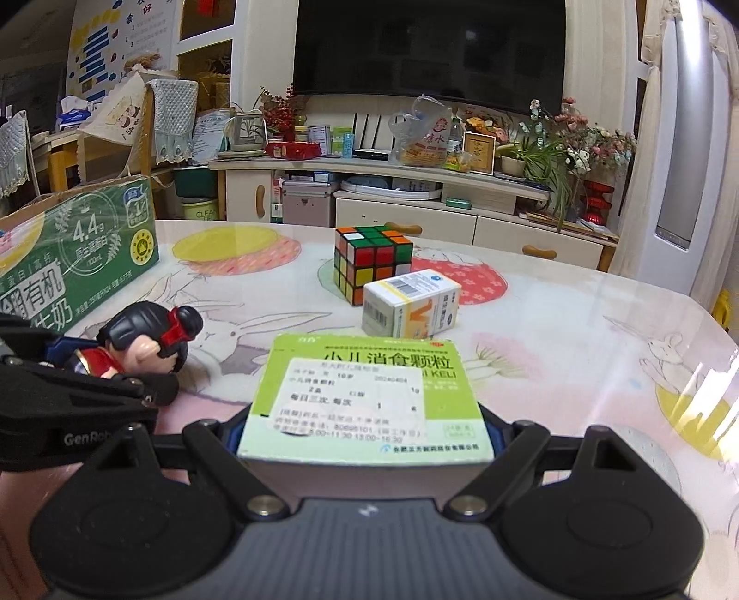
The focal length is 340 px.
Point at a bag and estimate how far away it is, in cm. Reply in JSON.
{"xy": [422, 134], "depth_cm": 104.6}
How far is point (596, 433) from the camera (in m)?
0.075
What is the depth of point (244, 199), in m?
1.273
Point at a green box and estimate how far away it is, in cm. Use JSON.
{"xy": [365, 397], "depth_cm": 10.7}
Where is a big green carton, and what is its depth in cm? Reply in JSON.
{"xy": [78, 258], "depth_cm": 20.5}
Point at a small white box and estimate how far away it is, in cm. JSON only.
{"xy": [411, 302], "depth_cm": 20.8}
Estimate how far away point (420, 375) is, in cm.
11.5
